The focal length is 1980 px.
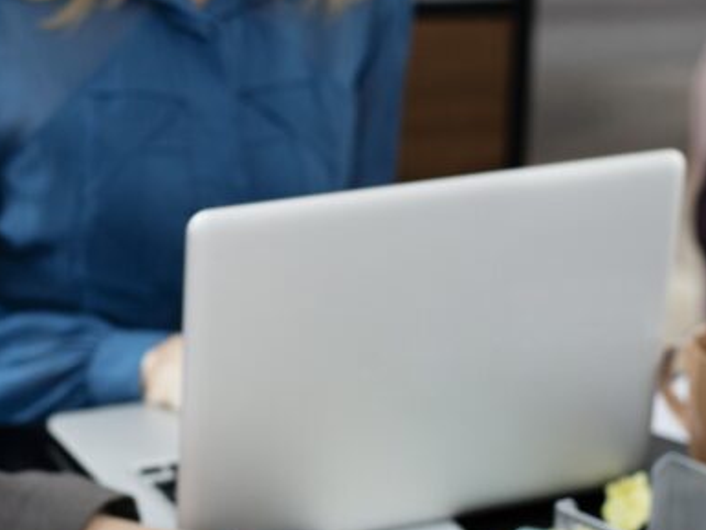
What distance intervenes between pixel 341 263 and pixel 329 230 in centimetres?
3

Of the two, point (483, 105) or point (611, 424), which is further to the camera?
point (483, 105)

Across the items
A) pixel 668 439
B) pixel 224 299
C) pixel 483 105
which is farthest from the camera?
pixel 483 105

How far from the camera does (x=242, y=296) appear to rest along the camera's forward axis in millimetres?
1304

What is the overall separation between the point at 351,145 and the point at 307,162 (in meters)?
0.11

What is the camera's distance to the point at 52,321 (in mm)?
1829

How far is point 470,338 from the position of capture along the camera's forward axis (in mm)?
1409

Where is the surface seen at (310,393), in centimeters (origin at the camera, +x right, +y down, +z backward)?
(-3, 9, -137)

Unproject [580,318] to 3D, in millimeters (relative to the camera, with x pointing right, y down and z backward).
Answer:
(165, 39, -1444)

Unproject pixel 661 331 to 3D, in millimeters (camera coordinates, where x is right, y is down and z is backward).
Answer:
(232, 50, -1497)

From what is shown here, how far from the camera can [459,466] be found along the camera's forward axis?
1466mm

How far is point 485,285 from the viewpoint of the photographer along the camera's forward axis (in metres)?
1.39

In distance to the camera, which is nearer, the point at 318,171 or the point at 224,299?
the point at 224,299

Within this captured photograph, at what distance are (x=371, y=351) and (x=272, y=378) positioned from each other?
7 centimetres

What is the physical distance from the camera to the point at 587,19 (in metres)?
4.50

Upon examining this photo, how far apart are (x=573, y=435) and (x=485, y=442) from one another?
75mm

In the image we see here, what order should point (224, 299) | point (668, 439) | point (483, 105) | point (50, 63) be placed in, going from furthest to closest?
point (483, 105), point (50, 63), point (668, 439), point (224, 299)

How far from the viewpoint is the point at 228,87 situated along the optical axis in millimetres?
2027

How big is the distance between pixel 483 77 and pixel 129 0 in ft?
4.01

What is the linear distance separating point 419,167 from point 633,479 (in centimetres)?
170

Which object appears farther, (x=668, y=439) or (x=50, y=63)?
(x=50, y=63)

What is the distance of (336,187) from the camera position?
212 centimetres

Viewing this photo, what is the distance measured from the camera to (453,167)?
3181mm
